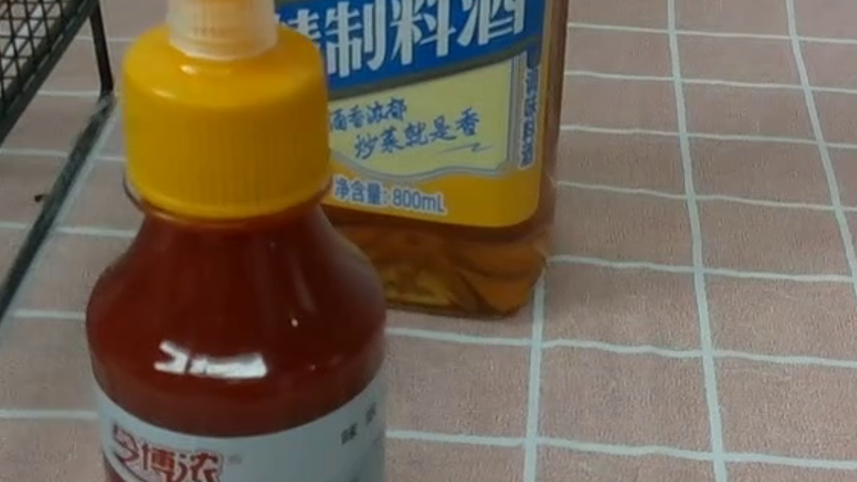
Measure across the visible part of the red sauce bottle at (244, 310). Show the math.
Physical size: about 5.3 cm
Opposite edges: (88, 331), (381, 292)
Size in pixels = sqrt((381 - 88)^2 + (331 - 292)^2) = 296 px
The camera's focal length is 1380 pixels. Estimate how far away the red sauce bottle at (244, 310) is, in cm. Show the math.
Distance from the camera = focal length * physical size / size in pixels = 1380 * 5.3 / 296 = 24.7 cm
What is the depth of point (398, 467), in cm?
37.0
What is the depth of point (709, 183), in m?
0.495
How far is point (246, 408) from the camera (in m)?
0.246
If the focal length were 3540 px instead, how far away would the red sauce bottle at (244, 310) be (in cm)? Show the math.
Distance from the camera = focal length * physical size / size in pixels = 3540 * 5.3 / 296 = 63.4 cm
